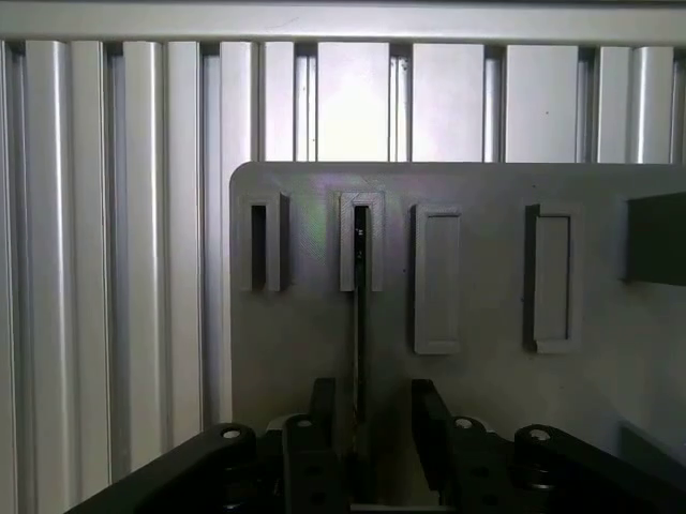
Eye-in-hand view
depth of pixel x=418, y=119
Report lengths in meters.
0.175 m or so.

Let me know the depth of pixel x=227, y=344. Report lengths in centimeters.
17.8 cm or so.

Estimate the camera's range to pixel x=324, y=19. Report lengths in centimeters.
I'd say 17.4 cm.

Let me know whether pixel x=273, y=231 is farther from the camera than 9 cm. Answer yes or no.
Yes

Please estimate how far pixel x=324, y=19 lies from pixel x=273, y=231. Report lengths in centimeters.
They're about 9.5 cm apart.

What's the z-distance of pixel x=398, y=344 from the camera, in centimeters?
Somewhere near 17.2 cm.

